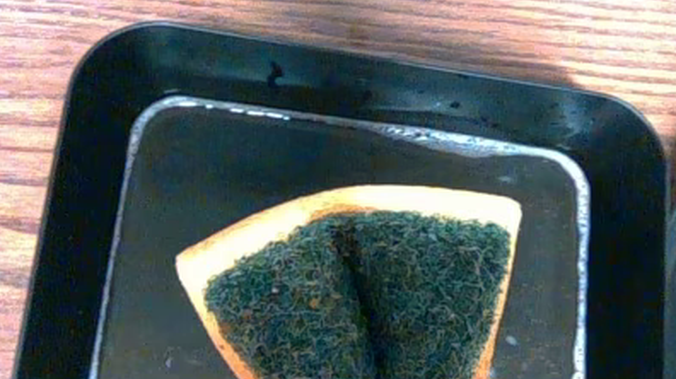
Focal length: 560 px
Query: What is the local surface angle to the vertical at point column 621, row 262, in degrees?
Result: 5°
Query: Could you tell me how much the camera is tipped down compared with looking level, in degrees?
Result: 75°
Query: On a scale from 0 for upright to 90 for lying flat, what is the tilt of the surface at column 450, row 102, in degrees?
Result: 7°
